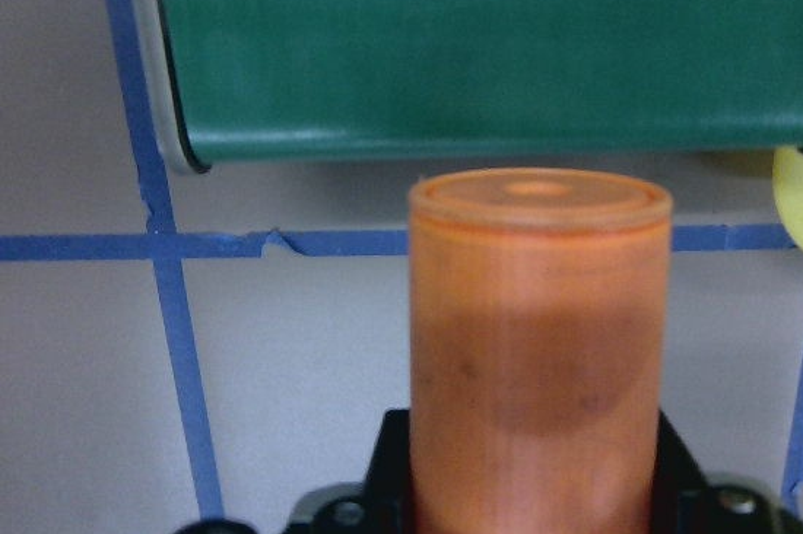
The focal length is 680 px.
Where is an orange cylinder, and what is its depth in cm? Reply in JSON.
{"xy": [540, 264], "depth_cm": 11.5}
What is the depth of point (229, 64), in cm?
15.1
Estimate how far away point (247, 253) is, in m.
0.240
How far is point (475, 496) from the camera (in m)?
0.123
